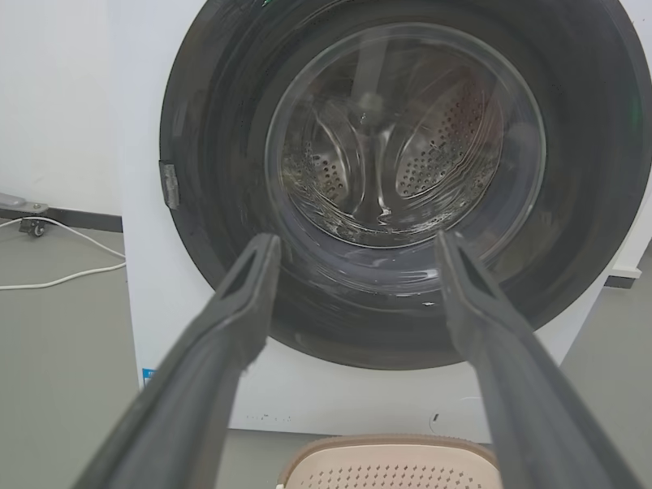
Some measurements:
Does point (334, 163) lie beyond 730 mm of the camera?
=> No
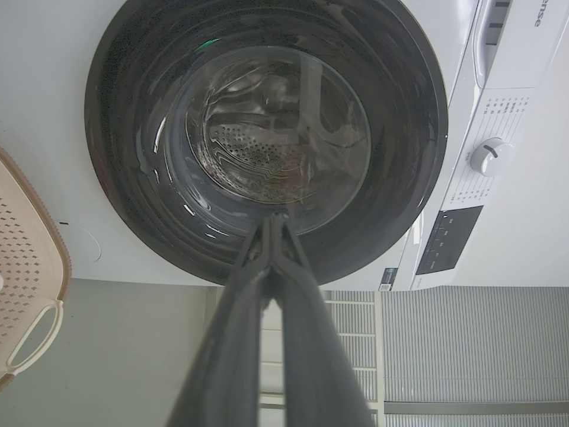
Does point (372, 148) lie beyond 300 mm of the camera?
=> Yes
